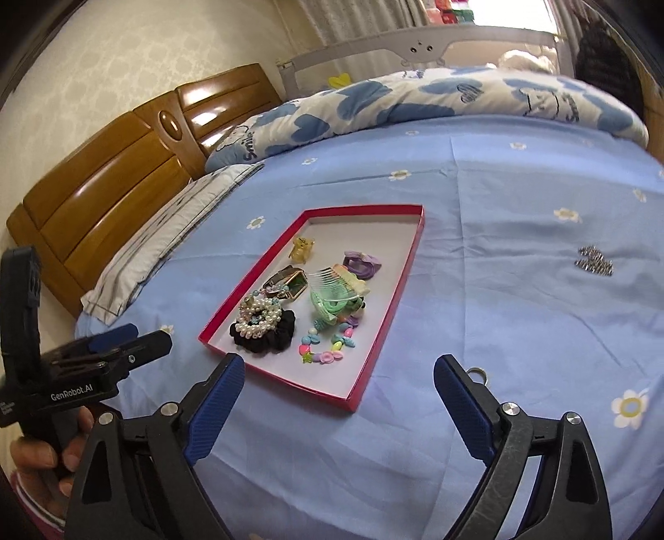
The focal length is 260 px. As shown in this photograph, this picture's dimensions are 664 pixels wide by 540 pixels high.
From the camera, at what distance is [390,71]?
1126 mm

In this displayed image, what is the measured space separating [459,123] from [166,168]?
118.9cm

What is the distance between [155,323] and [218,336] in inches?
7.79

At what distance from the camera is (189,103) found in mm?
903

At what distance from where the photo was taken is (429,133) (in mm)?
612

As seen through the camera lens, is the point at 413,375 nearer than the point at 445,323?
Yes

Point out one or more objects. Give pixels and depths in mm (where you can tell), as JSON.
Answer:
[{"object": "small ring", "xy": [478, 375]}, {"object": "red-rimmed tray", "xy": [398, 287], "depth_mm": 249}]

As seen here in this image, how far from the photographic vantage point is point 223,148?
912mm

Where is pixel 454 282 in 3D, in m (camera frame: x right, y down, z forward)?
(0.129, -0.003, 0.261)

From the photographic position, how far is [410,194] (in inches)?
16.29

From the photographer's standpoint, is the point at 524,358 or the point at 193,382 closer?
the point at 524,358

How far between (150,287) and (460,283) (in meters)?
0.653

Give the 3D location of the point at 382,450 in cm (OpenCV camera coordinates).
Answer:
(3.3, 12.4, 16.2)

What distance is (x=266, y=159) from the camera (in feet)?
3.008

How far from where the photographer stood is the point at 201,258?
1.662ft

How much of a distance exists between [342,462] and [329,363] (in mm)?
97

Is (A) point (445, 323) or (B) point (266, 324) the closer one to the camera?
(A) point (445, 323)

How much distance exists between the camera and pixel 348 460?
162mm
